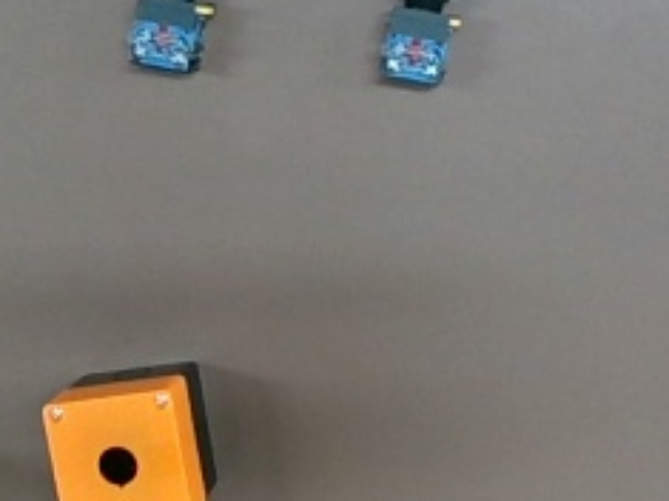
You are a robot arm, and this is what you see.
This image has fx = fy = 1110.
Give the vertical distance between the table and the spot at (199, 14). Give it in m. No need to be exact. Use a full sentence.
Relative to the table, the height of the spot at (199, 14) is 0.02 metres.
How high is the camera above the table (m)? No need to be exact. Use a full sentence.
The camera is 0.64 metres above the table.
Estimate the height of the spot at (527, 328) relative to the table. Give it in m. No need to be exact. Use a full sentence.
Measured up from the table, the spot at (527, 328) is at 0.00 metres.
